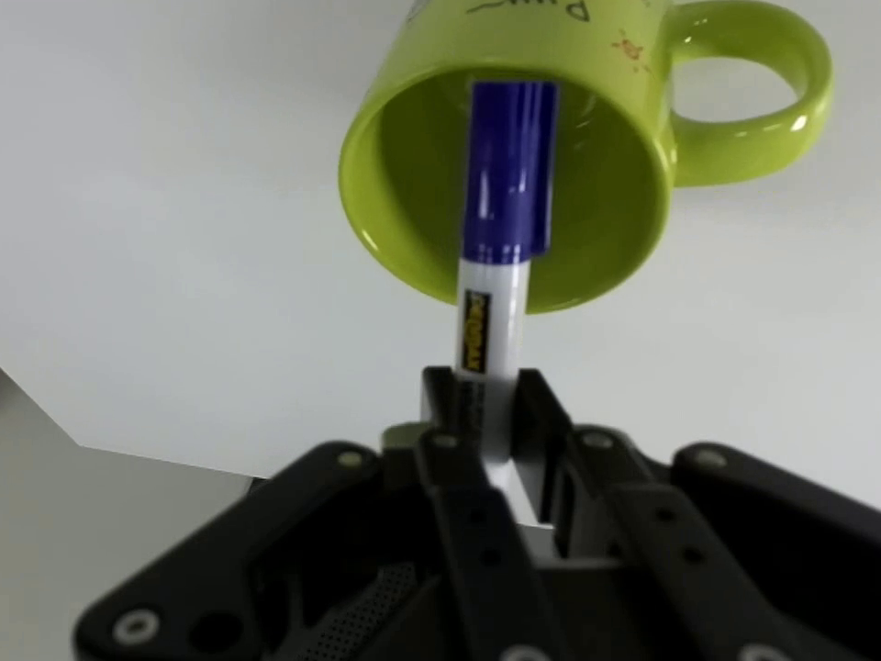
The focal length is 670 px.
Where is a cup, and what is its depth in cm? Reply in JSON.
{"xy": [604, 47], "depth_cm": 13.5}
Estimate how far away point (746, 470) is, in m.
0.116
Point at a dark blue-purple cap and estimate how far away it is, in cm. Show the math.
Position in the image: (514, 106)
Edge pixels: (504, 263), (514, 82)
Size in pixels = √((514 − 504)² + (263 − 82)²) = 181 px
Real size ≈ 3.7 cm
Depth = focal length × real size ÷ size in pixels = 670 × 3.7 ÷ 181 = 13.7 cm
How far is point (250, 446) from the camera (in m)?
0.568
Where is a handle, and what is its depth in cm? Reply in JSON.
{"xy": [739, 150], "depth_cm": 15.7}
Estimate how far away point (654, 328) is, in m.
0.330
